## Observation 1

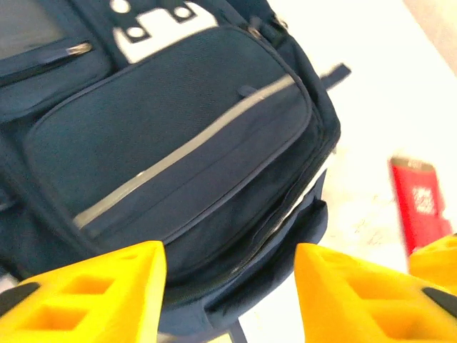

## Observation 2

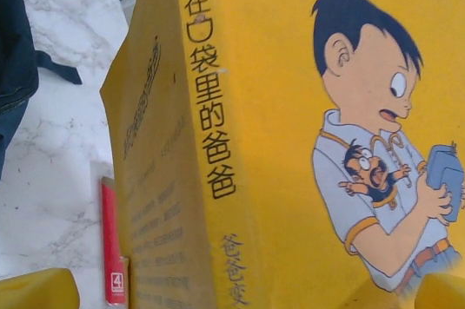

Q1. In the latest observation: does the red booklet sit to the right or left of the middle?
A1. left

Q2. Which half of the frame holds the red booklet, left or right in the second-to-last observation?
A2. right

